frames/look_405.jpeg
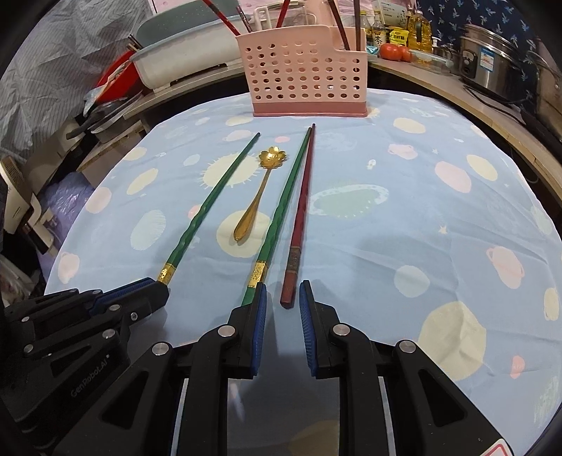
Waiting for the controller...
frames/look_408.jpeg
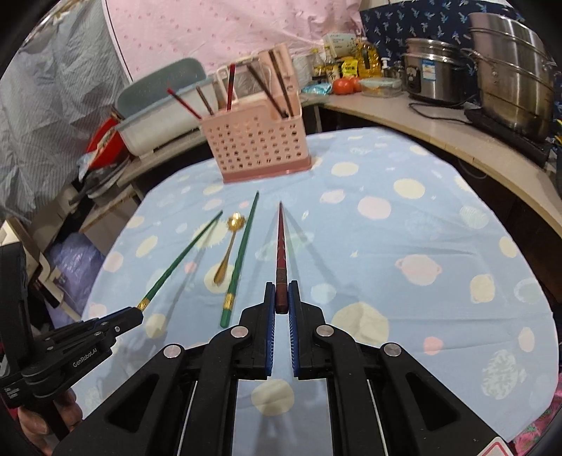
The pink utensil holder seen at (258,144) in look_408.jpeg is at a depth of 36.5 cm.
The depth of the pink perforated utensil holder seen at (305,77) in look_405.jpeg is 24.8 cm.
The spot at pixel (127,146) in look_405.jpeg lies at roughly 55.9 cm from the camera.
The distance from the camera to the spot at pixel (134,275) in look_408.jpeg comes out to 29.0 cm.
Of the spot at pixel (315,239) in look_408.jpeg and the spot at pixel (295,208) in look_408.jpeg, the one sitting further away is the spot at pixel (295,208) in look_408.jpeg.
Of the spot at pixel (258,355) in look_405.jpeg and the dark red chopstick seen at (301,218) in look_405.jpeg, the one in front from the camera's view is the spot at pixel (258,355) in look_405.jpeg.
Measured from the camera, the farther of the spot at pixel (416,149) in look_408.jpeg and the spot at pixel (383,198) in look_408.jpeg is the spot at pixel (416,149) in look_408.jpeg.
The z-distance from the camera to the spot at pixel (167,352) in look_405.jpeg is 6.2 cm.
